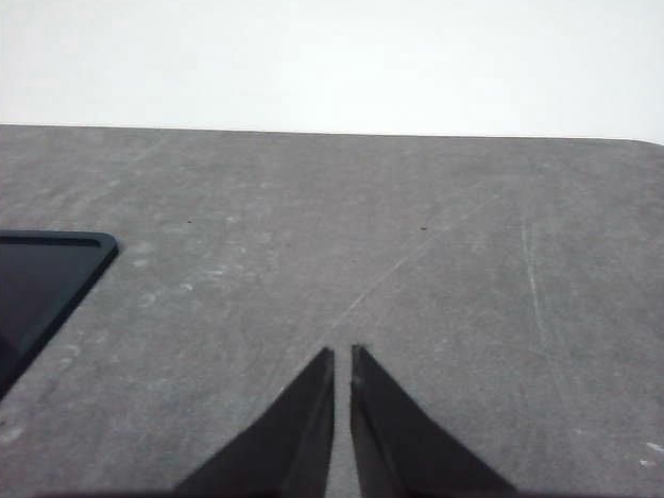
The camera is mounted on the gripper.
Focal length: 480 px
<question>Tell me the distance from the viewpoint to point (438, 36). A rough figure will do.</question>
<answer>about 0.65 meters</answer>
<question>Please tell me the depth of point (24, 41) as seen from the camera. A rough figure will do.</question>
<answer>about 0.67 meters</answer>
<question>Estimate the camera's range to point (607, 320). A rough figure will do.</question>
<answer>about 0.35 meters</answer>
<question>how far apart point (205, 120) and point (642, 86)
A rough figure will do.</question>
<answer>about 0.63 meters</answer>
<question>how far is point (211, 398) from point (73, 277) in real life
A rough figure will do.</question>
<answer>about 0.17 meters</answer>
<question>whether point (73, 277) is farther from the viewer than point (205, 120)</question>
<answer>no</answer>
